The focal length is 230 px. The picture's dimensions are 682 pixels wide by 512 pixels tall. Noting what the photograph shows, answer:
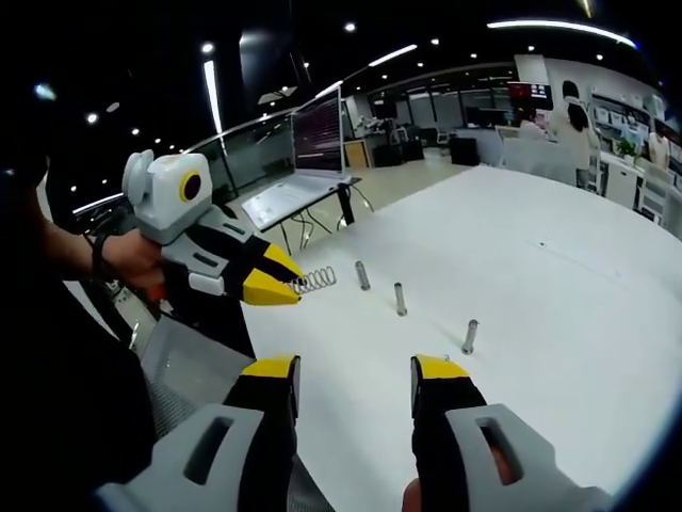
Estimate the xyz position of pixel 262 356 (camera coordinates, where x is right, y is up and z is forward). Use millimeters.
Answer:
(-145, -160, 333)

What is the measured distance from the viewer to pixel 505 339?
24.2 centimetres

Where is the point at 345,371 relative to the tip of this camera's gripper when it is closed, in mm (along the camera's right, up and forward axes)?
(-9, -89, 155)

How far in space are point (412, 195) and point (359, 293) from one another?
50.1cm

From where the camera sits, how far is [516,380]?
189 mm

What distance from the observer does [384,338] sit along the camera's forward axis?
312 millimetres

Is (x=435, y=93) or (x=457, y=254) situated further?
(x=435, y=93)

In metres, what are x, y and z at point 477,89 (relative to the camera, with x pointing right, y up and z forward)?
(3.024, 4.048, 3.498)

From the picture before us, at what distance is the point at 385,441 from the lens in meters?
0.19

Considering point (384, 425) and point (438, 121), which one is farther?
point (438, 121)

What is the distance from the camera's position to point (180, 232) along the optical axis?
6.28 inches

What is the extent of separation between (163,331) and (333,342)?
9.89 inches

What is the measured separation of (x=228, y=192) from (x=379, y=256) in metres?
5.90

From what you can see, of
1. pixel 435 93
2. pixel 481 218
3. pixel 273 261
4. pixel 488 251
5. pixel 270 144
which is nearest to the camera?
pixel 273 261

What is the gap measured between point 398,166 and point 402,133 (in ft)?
3.35

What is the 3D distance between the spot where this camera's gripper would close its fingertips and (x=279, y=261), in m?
0.11

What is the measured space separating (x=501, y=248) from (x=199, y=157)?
521 mm

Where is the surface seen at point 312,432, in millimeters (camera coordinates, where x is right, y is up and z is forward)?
(-44, -206, 212)

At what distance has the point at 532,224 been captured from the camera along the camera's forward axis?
43.3cm

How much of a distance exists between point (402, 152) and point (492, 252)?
503.1 cm

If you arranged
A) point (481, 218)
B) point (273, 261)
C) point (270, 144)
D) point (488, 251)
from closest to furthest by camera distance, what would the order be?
point (273, 261) → point (488, 251) → point (481, 218) → point (270, 144)

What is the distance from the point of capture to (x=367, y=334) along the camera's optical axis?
327 millimetres

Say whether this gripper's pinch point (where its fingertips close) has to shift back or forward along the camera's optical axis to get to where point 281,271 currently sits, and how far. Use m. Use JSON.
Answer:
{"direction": "forward", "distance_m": 0.072}

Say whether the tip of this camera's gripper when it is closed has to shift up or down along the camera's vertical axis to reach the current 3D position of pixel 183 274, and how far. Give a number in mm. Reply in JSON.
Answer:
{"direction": "up", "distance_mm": 50}

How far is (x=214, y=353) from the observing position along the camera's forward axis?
269 millimetres

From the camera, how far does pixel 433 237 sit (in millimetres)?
501

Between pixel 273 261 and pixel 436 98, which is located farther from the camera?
pixel 436 98
